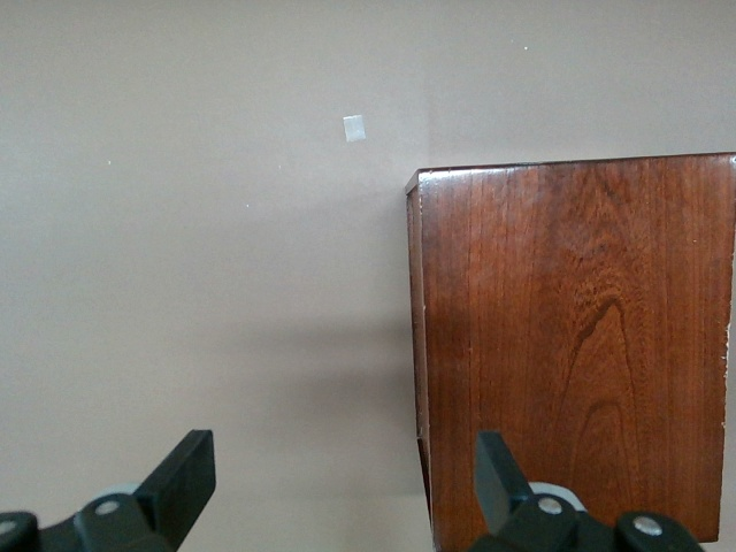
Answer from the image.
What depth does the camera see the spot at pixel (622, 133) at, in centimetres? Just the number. 55.1
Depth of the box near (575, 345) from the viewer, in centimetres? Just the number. 37.4
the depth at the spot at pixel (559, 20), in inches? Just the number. 21.0
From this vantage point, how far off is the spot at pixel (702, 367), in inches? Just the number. 14.7
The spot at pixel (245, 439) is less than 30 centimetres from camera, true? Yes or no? no
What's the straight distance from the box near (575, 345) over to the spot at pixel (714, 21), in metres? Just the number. 0.463
